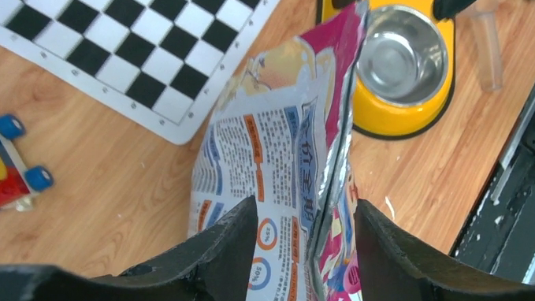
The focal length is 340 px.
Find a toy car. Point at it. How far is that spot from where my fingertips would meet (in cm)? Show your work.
Where the fingertips would meet: pixel (305, 205), depth ≈ 14.9 cm
Toy car: pixel (6, 183), depth ≈ 33.5 cm
Forward = object depth - fingertip depth = 33.5 - 14.9 = 18.6 cm
Right of the fingertips ≈ -29.9 cm
Down from the fingertips ≈ 0.1 cm
Straight-line distance = sqrt(forward^2 + right^2 + down^2) = sqrt(18.6^2 + (-29.9)^2 + 0.1^2) = 35.2 cm
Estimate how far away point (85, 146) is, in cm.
39.5
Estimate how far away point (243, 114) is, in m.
0.266
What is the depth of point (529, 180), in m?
0.528
